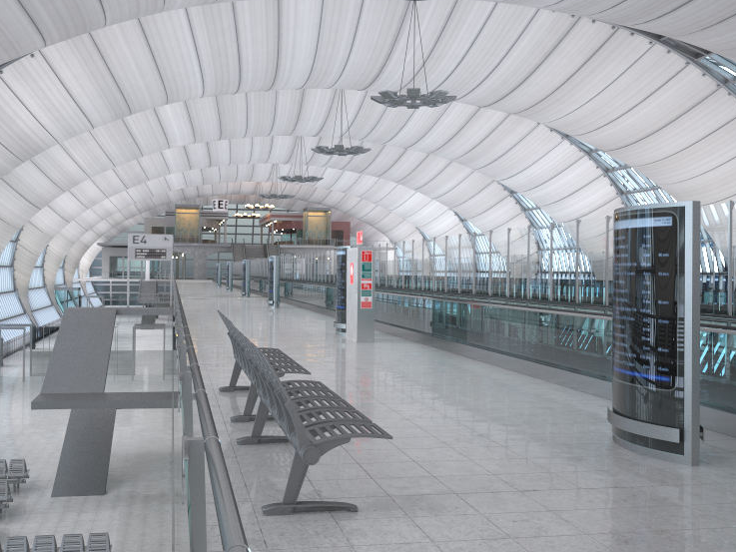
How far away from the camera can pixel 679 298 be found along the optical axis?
253 inches

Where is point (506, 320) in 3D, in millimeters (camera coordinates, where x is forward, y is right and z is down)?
(12830, 1995, 644)

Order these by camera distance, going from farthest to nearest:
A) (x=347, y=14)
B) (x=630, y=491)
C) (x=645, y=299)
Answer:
1. (x=347, y=14)
2. (x=645, y=299)
3. (x=630, y=491)

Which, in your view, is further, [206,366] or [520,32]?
[520,32]

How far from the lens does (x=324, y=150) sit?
2263 inches

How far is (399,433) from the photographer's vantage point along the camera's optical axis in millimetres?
7442

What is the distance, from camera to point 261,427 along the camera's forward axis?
6.91m

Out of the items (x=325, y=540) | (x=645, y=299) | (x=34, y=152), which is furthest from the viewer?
(x=34, y=152)

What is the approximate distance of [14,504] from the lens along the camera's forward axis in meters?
23.5

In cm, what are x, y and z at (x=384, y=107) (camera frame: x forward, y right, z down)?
(6310, 121, -1207)

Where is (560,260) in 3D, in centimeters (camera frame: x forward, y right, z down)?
(1463, 316, -27)

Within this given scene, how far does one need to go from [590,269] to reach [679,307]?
7268 mm

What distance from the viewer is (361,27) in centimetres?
4330

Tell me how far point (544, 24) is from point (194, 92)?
61.0ft

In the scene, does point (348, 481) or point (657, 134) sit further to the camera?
point (657, 134)

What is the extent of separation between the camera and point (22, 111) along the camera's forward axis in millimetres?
41665

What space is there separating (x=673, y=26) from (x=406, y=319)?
23.1 metres

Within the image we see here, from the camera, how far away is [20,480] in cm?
2450

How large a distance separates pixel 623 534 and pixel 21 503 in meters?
22.3

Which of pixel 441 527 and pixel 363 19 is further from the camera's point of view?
pixel 363 19

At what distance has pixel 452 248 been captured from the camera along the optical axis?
20195mm

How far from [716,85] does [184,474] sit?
49.6 meters

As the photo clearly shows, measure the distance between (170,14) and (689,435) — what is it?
37788 mm
